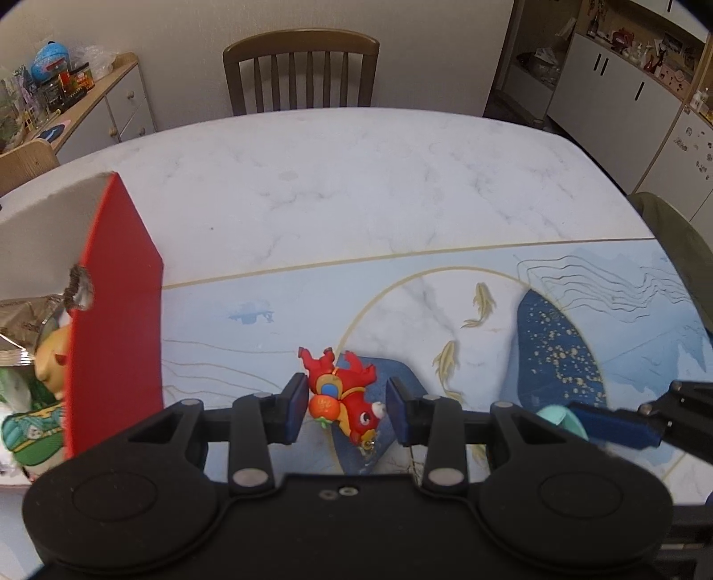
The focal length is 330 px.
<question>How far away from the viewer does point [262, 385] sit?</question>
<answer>22.4 centimeters</answer>
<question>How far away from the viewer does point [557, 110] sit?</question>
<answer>182.6 centimeters</answer>
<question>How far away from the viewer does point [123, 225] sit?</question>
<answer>19.1 centimeters</answer>
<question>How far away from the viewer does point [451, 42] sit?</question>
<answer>86.1 centimeters</answer>
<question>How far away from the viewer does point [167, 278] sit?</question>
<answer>26.6 centimeters</answer>
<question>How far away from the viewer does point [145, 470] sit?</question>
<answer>5.3 centimeters</answer>
